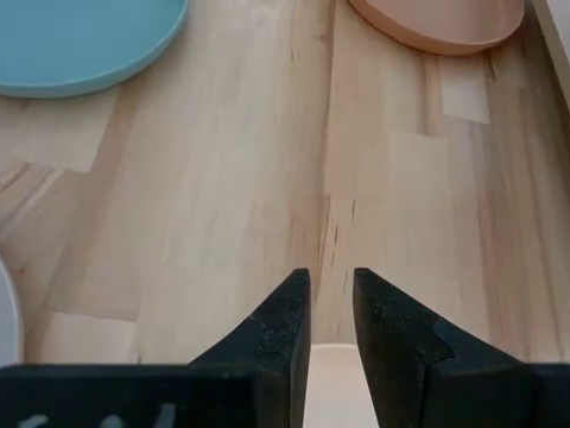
Which is closer to where the photo was taken from, point (409,396) or point (508,250)? point (409,396)
For my depth test, please say which of point (344,312) and point (443,17) is the farther object. point (443,17)
What's the depth of point (448,293) in this frame (inches)? Number only. 9.2
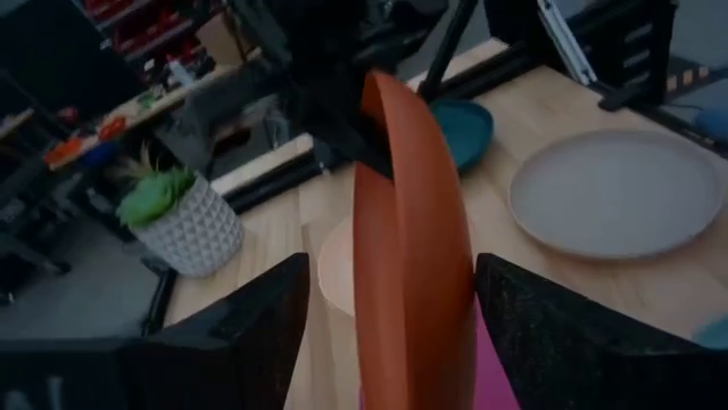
Which is closer to where the photo was taken from, point (567,34) or point (685,267)? point (685,267)
For my depth test, please say which of point (613,220) and point (147,132) is the farther object. point (147,132)
What's the depth of point (681,201) in this frame (inches)? Number only. 14.3
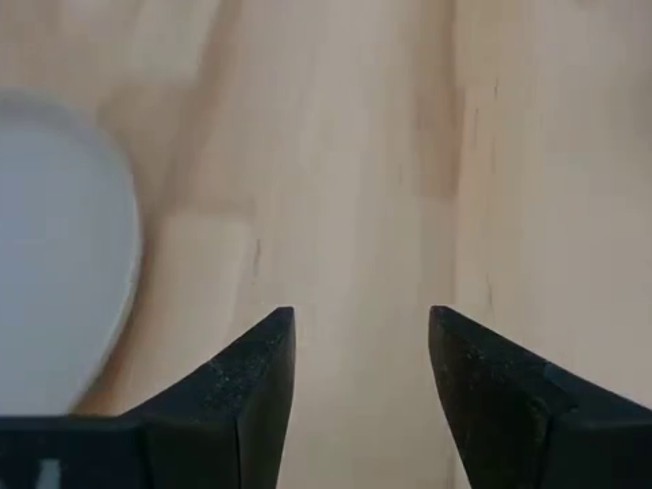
Which is closer to where the photo was taken from, point (169,107) or point (389,250)? point (389,250)
For my depth test, please say which of point (60,219) and point (391,414) is the farther object. point (60,219)
What's the depth of point (596,408) in this frame (inches)? Number only. 2.4
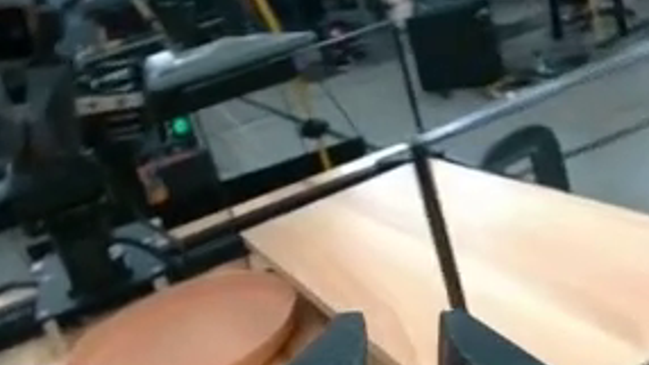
Which is closer to where the photo was taken from, point (597,350) or point (386,279)? point (597,350)
For my depth test, please say which of point (559,44) and point (380,261) is the farther object. point (559,44)
What's the depth of point (607,239) in this frame (inches)? Number only. 17.4
